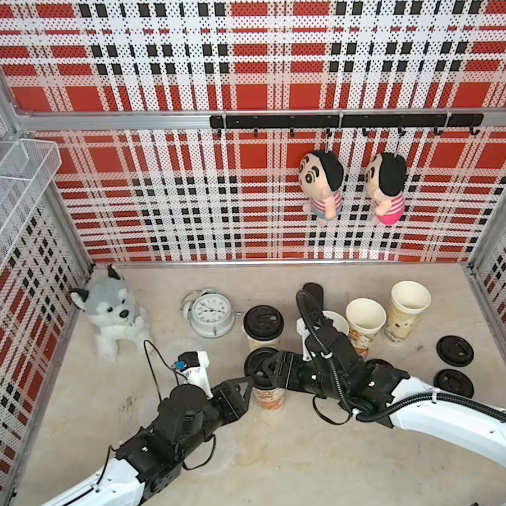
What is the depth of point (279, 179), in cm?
107.0
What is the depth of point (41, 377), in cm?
104.0
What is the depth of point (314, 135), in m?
0.970
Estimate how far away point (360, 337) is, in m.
0.907
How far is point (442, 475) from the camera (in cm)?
85.0
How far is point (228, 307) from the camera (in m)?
1.086
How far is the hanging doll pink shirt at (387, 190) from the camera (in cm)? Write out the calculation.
Actual size ≈ 17.1 cm
Endpoints: (387, 153), (387, 226)
Apparent size = 226 − 153 = 73 px
Focal length ≈ 410 px
Distance = focal length × actual size / apparent size = 410 × 17.1 / 73 = 96.0 cm
